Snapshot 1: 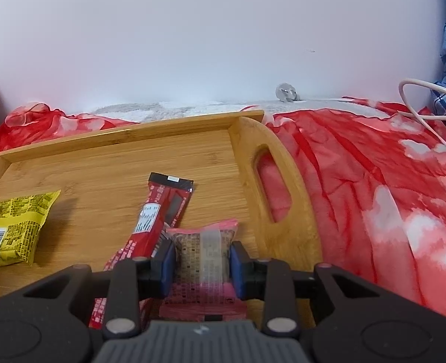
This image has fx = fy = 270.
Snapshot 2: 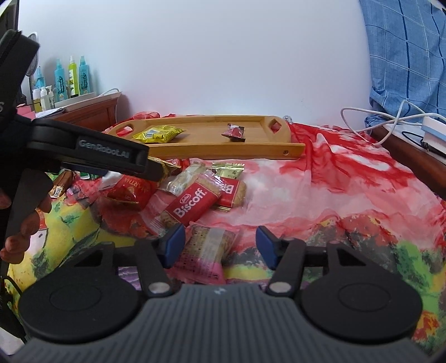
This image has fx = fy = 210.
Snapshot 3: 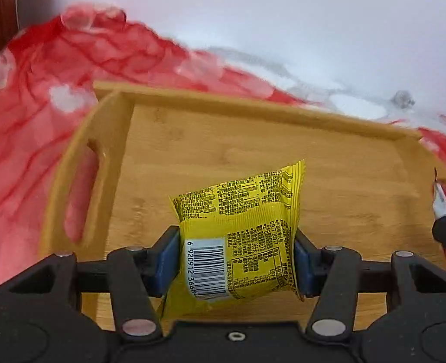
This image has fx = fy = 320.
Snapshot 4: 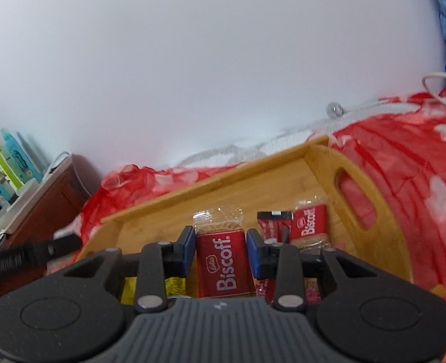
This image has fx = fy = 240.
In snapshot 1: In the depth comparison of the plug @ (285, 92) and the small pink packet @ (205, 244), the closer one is the small pink packet.
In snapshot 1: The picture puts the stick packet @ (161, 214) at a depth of 0.187 meters.
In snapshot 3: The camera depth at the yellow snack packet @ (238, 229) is 0.133 meters.
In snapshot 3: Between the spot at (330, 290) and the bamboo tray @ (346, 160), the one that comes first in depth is the spot at (330, 290).
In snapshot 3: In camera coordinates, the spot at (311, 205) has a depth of 0.262 meters.
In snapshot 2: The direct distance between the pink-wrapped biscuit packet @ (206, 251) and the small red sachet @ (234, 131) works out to 0.257 meters.
